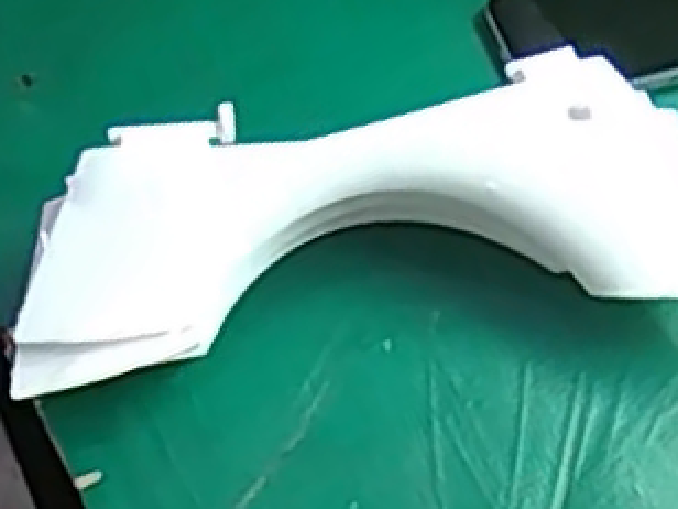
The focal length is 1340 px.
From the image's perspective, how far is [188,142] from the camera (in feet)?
1.544

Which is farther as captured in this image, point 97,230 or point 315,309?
point 315,309

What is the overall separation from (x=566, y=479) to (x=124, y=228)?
17.5 cm

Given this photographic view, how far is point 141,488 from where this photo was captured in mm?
467

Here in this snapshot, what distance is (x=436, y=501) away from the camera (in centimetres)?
45.9

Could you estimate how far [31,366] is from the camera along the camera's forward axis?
44.7 centimetres

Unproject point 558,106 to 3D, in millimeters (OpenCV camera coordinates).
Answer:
(79, -53, 488)

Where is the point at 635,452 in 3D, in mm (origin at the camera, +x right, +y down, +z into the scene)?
(102, 68, 473)

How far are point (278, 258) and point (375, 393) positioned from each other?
0.230 ft

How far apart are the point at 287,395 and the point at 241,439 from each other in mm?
24

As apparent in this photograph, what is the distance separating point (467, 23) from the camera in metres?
0.613

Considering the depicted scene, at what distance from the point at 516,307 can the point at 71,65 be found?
22.3 cm

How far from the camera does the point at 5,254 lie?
520 millimetres

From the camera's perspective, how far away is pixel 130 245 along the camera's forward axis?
46.1 cm

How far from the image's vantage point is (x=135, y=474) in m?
0.470

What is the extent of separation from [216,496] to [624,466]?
141 mm

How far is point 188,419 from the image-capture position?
0.483 metres

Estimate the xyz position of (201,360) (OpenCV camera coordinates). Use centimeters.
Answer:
(-5.1, 3.9, 49.5)

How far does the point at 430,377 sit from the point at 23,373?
5.73 inches
